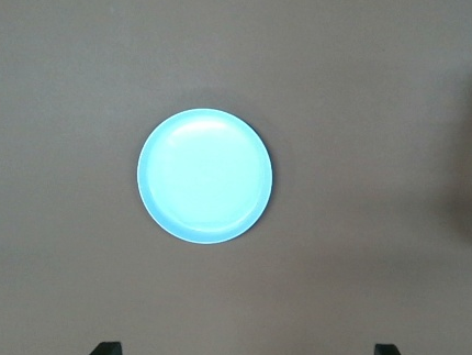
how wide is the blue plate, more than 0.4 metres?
No.
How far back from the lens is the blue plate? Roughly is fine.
0.60 metres.
